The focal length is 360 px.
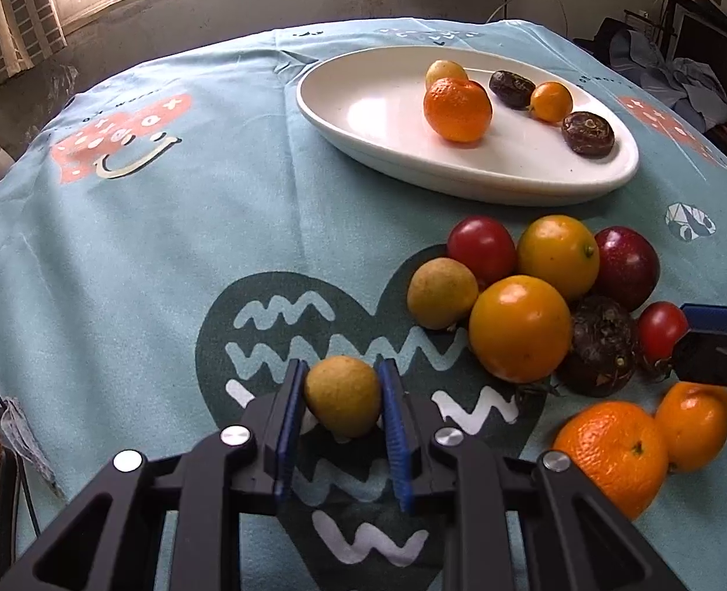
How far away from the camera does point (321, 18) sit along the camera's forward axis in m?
0.800

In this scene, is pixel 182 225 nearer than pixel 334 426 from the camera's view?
No

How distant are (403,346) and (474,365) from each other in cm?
2.8

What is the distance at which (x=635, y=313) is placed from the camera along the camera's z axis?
0.456 ft

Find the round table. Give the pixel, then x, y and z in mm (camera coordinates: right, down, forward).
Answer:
[107,287], at (-129, -3, 148)

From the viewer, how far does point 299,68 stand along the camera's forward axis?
1.012 feet

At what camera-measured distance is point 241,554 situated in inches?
3.41

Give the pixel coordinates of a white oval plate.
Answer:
(370,141)

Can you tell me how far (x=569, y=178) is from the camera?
0.644ft

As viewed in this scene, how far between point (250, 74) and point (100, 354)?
0.311 metres

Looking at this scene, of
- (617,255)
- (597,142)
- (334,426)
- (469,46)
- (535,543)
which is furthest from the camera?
(469,46)

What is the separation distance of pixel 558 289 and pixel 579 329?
1.8cm

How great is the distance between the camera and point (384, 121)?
23.5 cm

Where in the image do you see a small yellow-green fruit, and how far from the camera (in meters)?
(342, 396), 0.104 meters

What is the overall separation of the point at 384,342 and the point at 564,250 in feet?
0.259

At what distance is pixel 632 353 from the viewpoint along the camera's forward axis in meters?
0.113

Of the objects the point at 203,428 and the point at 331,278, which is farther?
the point at 331,278

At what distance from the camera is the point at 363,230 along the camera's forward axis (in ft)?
0.567

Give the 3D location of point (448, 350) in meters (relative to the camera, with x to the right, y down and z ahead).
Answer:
(0.032, 0.021, 0.133)

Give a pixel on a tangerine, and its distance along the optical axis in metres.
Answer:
(457, 108), 0.194 metres

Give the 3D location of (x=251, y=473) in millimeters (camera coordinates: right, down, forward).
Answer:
(-25, 40, 71)
